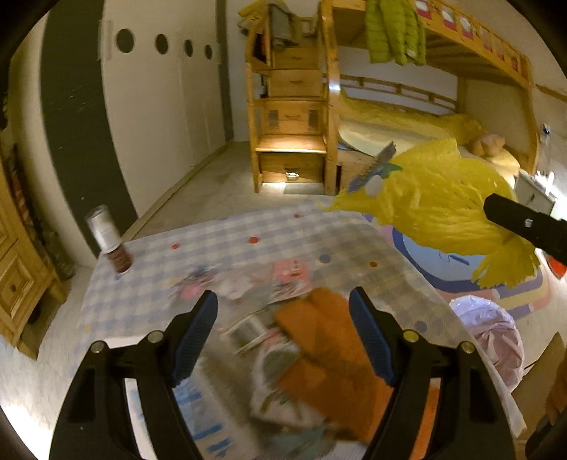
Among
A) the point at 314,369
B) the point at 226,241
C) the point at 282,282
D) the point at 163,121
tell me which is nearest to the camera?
the point at 314,369

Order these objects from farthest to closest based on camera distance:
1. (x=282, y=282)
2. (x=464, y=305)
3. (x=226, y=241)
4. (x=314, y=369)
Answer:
(x=464, y=305) > (x=226, y=241) > (x=282, y=282) > (x=314, y=369)

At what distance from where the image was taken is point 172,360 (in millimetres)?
61

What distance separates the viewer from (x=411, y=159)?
12.9 cm

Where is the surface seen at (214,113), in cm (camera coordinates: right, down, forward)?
(-67.3, -123.5, 181.6)

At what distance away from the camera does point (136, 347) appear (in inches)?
2.37

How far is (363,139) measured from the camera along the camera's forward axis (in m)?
1.018

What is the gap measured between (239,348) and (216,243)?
16.9 cm

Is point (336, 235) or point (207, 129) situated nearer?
point (336, 235)

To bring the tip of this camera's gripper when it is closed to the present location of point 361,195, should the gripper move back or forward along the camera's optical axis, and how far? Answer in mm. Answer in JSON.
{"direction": "forward", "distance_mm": 27}

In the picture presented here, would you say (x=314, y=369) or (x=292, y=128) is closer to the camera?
(x=314, y=369)

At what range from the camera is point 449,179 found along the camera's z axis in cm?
11.2

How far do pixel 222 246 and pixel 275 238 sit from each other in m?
0.072

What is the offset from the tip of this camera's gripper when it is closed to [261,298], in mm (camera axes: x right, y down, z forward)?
(-21, 25, 84)

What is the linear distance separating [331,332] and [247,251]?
0.157 meters

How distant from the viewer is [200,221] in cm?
112.2

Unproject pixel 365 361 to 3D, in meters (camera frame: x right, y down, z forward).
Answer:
(0.059, 0.088, 0.130)

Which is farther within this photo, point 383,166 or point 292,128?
point 292,128

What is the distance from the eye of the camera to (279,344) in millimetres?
150

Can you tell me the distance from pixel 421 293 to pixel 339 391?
0.158 m

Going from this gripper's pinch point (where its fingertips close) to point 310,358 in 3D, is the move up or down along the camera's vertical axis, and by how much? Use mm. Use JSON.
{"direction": "down", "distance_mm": 48}

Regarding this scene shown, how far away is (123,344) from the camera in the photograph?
162mm

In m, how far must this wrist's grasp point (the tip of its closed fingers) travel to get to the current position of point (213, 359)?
0.076

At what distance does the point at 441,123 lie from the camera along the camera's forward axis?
5.600 feet

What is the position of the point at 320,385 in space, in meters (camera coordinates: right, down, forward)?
(0.024, 0.092, 0.115)

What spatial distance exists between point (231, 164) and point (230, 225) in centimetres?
167.1

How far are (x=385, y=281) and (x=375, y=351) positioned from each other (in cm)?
17.0
